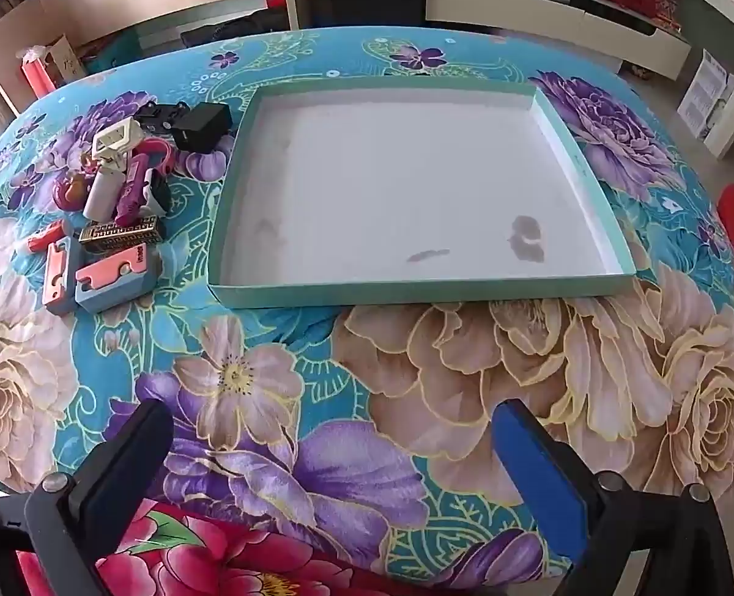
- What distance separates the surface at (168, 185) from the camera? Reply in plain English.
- The scene depth at the surface at (168, 185) is 30.2 cm.
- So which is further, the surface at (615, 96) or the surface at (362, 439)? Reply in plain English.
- Depth comparison of the surface at (615, 96) and the surface at (362, 439): the farther is the surface at (615, 96).
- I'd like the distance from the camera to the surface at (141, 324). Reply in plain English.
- The surface at (141, 324) is at a depth of 23.3 cm.
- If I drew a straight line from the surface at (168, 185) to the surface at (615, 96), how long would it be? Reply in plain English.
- A string stretched from the surface at (168, 185) to the surface at (615, 96) would measure 55.5 cm.
